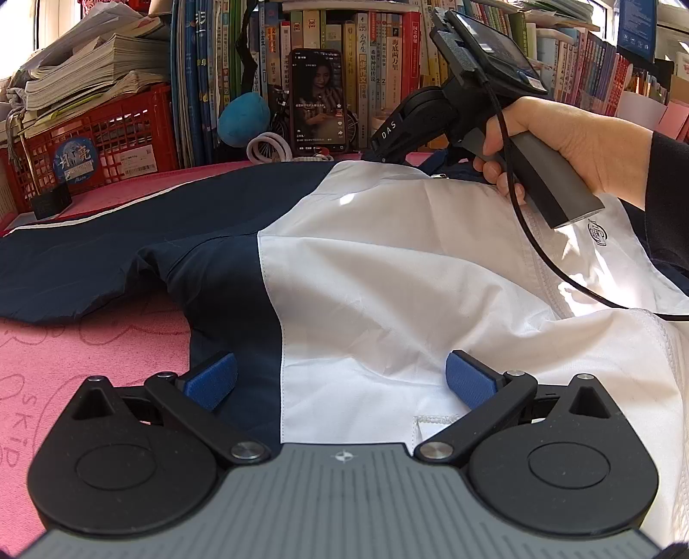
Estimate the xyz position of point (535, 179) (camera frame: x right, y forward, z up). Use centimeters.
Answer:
(13.5, 18.9, 6.9)

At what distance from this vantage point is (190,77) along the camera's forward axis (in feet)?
1.110

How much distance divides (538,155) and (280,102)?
1.135ft

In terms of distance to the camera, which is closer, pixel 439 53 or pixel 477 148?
pixel 477 148

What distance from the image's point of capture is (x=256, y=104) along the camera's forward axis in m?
0.366

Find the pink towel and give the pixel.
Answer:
[86,353]

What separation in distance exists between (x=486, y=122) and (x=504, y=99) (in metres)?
0.025

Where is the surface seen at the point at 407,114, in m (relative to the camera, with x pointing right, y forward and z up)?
(0.050, 0.228, 0.131)

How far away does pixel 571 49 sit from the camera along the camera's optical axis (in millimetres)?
366

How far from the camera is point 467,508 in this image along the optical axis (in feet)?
0.137

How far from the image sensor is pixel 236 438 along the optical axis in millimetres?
64

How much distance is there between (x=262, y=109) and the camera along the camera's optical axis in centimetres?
37.3

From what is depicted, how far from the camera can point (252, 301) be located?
148 mm

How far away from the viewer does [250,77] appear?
0.362m

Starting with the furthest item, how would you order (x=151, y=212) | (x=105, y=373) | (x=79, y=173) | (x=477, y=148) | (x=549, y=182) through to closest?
1. (x=79, y=173)
2. (x=151, y=212)
3. (x=477, y=148)
4. (x=549, y=182)
5. (x=105, y=373)

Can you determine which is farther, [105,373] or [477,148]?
[477,148]

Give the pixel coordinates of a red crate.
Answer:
[99,146]

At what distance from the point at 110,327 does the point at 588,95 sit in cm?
81.5

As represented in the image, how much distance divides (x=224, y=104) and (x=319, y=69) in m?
0.141
